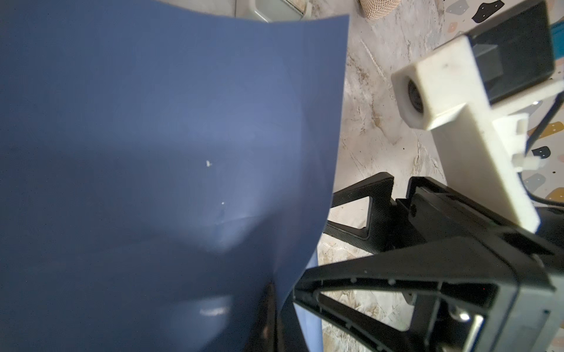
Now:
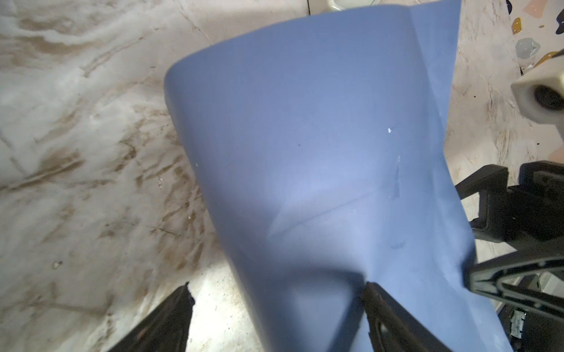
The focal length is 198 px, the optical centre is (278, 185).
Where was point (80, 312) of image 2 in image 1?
out of view
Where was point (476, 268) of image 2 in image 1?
moved
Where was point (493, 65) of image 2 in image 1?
hidden
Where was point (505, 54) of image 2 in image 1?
hidden
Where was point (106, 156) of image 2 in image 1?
out of view
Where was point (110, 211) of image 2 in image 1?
out of view
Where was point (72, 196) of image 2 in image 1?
out of view
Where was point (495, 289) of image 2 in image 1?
moved
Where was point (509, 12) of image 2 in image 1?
hidden
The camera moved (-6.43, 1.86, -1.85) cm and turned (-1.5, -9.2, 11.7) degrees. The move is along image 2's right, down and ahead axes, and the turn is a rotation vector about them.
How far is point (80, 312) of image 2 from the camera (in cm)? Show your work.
Same point in image 1: out of view, so can't triangulate
Depth ≈ 10.9 cm
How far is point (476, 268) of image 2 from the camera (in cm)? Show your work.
Same point in image 1: it moved, so can't triangulate
Depth ≈ 11.9 cm
